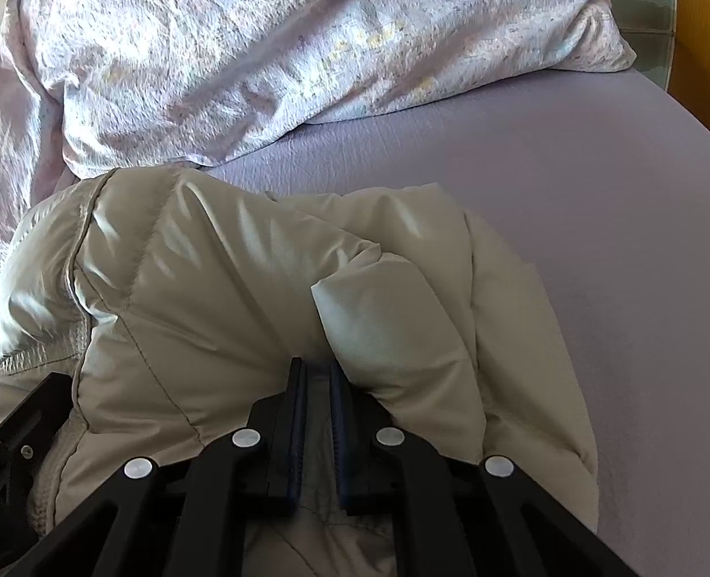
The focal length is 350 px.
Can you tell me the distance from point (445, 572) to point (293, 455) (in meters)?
0.049

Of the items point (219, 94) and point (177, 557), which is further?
point (219, 94)

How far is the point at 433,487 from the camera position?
0.218ft

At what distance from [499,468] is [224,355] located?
10.0 centimetres

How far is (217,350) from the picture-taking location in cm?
12.3

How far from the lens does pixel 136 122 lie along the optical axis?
0.259 meters

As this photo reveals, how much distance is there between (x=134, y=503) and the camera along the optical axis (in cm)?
5.5

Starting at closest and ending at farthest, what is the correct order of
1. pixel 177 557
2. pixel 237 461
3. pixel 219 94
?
pixel 177 557 → pixel 237 461 → pixel 219 94

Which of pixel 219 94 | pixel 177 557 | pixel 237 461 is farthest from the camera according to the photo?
pixel 219 94

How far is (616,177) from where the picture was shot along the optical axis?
19.1 centimetres

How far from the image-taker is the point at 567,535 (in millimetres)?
47

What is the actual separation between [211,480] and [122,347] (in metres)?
0.076

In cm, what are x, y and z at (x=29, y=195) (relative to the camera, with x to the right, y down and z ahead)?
(-36.4, -10.6, 25.7)

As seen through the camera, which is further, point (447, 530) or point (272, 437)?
point (272, 437)

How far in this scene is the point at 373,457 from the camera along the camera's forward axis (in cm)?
8.1

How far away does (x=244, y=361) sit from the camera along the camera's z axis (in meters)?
0.125

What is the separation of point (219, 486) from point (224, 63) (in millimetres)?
291

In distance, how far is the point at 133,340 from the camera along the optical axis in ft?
0.365

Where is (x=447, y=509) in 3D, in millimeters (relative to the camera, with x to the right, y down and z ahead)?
(20, 45, 60)

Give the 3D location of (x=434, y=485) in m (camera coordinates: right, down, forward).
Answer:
(0.018, 0.043, 0.067)

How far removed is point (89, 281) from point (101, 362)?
0.033 metres
